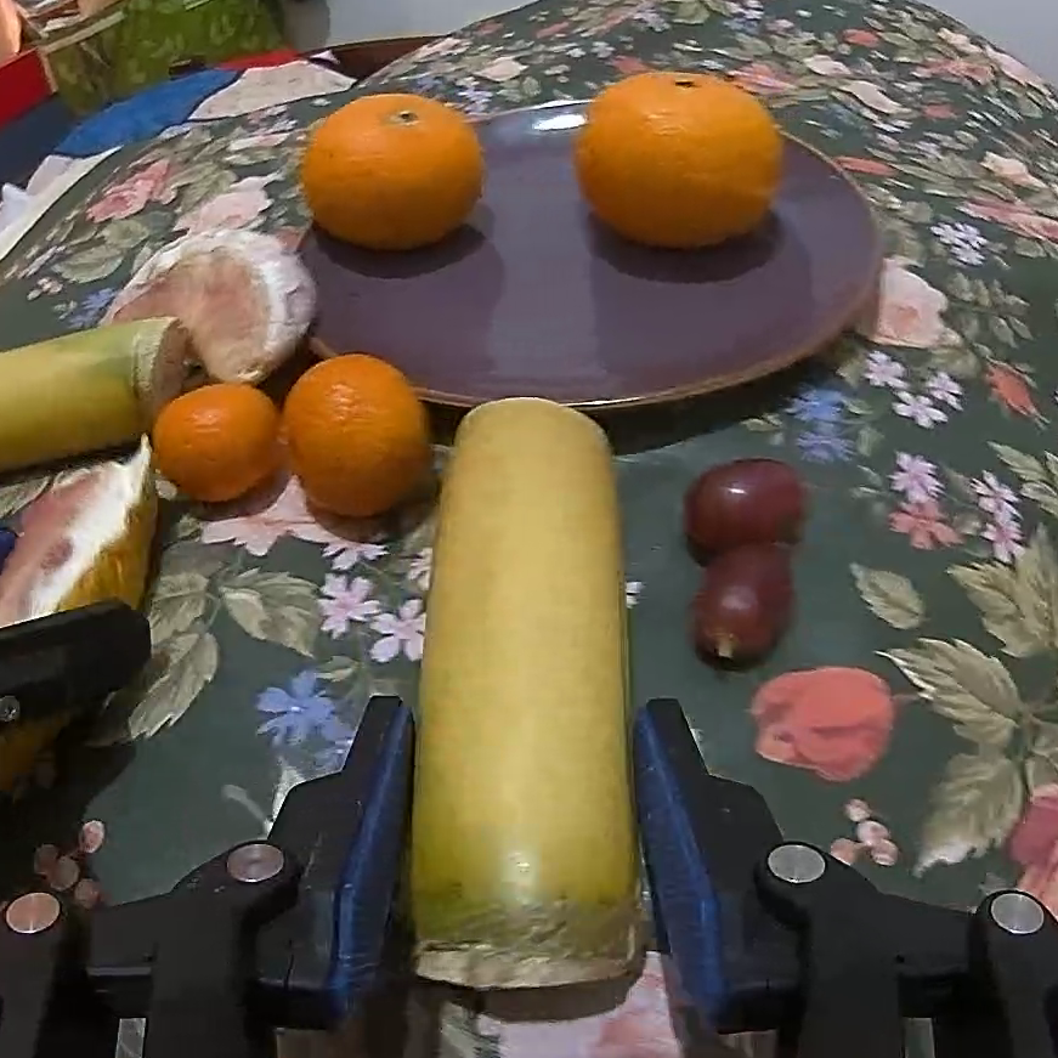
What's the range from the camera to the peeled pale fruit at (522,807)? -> 4 inches
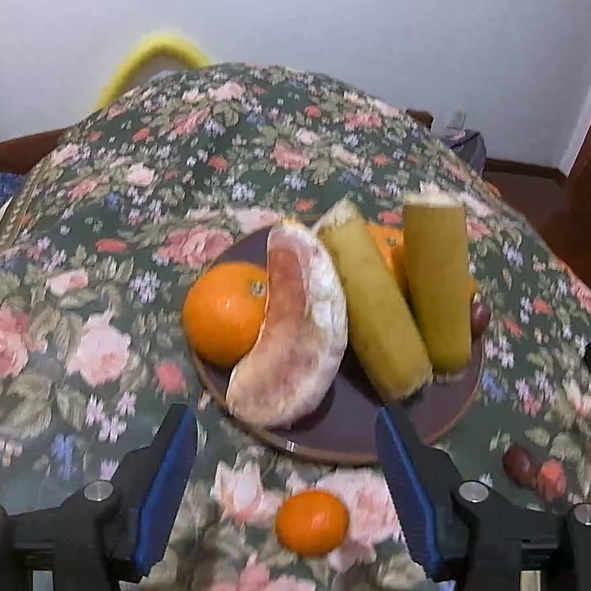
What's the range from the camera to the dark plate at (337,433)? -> 8 inches
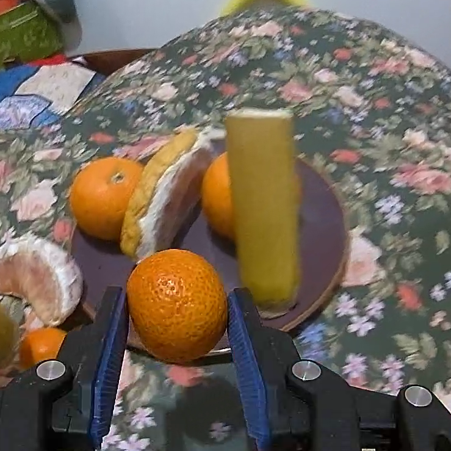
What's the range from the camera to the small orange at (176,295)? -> 4 inches
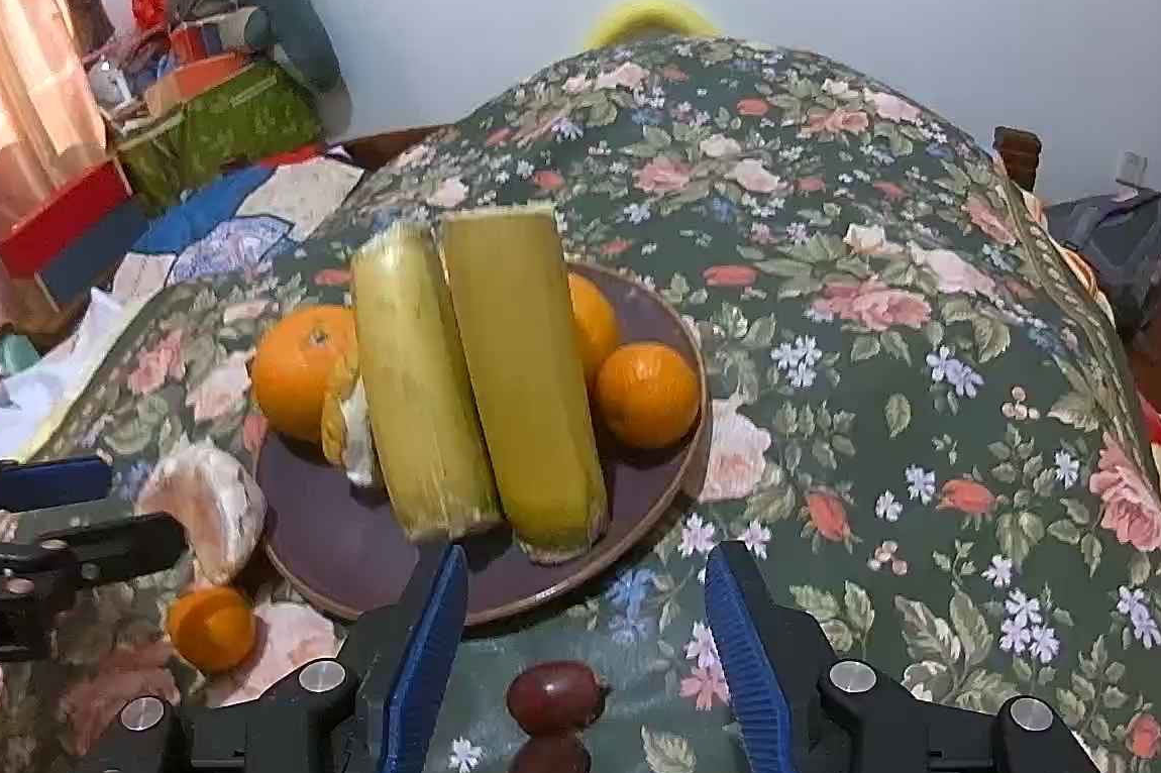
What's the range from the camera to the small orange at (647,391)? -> 8 inches
